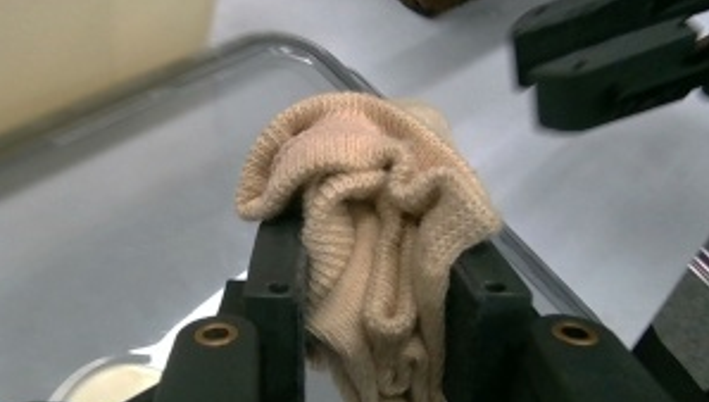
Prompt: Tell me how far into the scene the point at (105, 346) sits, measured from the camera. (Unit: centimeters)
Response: 14.1 cm

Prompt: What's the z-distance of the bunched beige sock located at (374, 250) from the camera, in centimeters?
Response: 8.5 cm

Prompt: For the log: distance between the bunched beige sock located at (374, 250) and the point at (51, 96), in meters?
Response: 0.137 m

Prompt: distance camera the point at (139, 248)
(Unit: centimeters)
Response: 15.9 cm

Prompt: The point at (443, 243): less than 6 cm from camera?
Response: nope

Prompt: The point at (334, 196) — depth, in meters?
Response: 0.082 m

